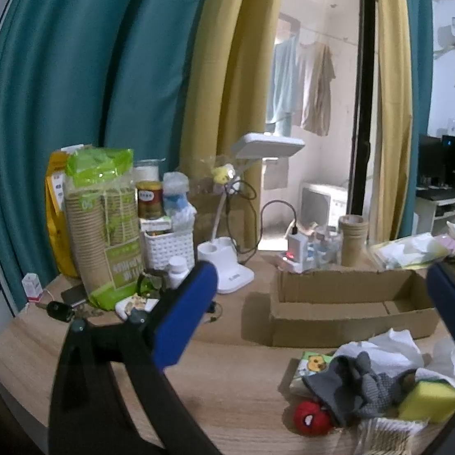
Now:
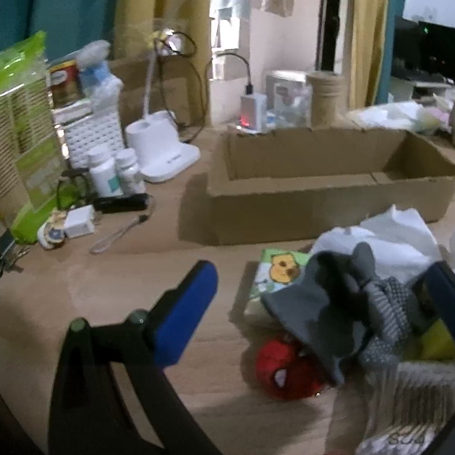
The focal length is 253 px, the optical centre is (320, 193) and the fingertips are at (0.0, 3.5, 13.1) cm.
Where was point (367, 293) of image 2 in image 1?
[363, 378]
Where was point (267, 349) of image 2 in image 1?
[302, 405]
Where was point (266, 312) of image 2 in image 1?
[303, 385]
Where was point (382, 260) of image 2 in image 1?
[378, 362]
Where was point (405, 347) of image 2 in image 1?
[385, 411]
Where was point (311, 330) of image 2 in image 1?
[331, 397]
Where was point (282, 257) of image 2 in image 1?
[315, 357]
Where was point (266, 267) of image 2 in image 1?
[305, 362]
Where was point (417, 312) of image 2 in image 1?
[398, 393]
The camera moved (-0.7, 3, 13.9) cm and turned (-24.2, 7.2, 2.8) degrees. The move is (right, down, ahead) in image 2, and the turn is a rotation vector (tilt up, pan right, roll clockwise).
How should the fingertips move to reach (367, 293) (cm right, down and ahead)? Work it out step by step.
Same point in image 1: (363, 378)
Lens distortion: too large to triangulate
Depth by eye: about 15.2 cm
Right of the camera: about 3.1 cm
Down from the camera: about 6.4 cm
From the fingertips = (right, down, depth) - fingertips = (3.1, 6.4, 15.2) - (0.0, 3.5, 13.1) = (3.1, 2.9, 2.1) cm
If I closed now, would that point be between the fingertips? no
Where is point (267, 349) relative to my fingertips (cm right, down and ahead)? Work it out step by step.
Same point in image 1: (302, 405)
Lens distortion: too large to triangulate
Depth by eye: about 13.6 cm
Right of the camera: about -3.4 cm
Down from the camera: about 9.9 cm
From the fingertips = (right, down, depth) - fingertips = (-3.4, 9.9, 13.6) - (0.0, 3.5, 13.1) = (-3.4, 6.4, 0.5) cm
If I closed now, would that point be between the fingertips? no
